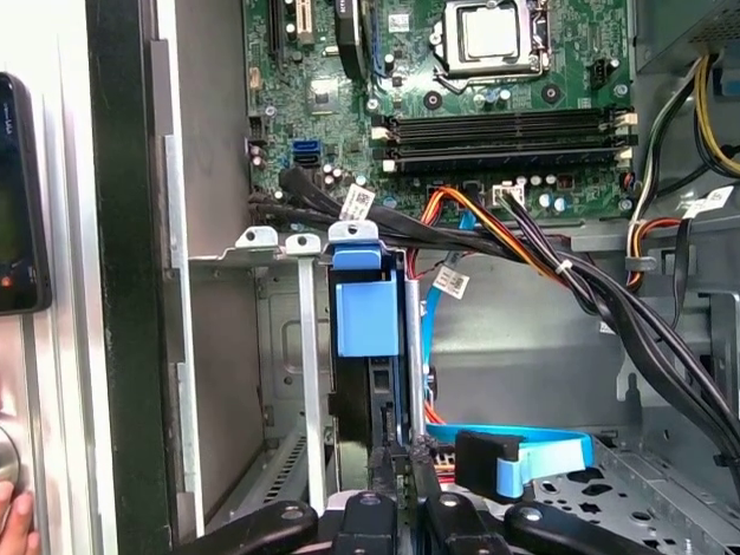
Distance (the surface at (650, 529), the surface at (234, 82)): 32.3 cm
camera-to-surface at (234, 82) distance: 28.5 cm
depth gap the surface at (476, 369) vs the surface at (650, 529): 11.0 cm
